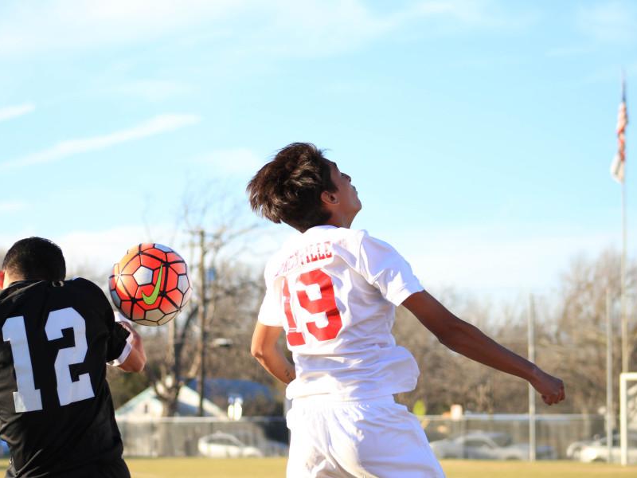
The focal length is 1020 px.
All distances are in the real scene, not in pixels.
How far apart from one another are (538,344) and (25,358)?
55086mm

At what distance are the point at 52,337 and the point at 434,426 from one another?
34495 mm

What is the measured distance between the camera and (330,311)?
385 centimetres

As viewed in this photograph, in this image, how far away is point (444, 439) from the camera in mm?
37037

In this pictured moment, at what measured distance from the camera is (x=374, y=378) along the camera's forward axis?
3765mm

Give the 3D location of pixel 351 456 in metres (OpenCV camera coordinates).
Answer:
(0.12, 0.79, 3.69)

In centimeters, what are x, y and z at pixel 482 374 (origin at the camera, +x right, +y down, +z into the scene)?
(1031, 850, 6415)

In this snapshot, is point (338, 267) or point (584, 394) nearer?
point (338, 267)

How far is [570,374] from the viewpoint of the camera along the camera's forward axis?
55.0m

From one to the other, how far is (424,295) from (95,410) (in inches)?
60.8

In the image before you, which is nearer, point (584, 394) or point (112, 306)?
point (112, 306)

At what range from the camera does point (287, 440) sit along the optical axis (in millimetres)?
39799

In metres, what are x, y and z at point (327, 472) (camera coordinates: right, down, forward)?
(0.03, 0.86, 3.76)

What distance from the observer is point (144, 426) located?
4172cm

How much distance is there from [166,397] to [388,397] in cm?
4939

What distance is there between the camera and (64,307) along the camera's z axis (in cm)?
427

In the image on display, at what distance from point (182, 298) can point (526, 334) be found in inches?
2332

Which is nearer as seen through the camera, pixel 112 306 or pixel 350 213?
pixel 350 213

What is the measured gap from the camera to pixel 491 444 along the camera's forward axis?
36999mm

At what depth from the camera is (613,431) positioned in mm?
37501

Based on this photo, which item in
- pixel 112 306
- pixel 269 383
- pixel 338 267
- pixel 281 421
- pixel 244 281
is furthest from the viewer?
pixel 269 383

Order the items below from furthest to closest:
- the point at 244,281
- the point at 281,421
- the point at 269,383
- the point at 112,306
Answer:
the point at 269,383 > the point at 244,281 > the point at 281,421 > the point at 112,306

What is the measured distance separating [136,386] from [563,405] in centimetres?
2901
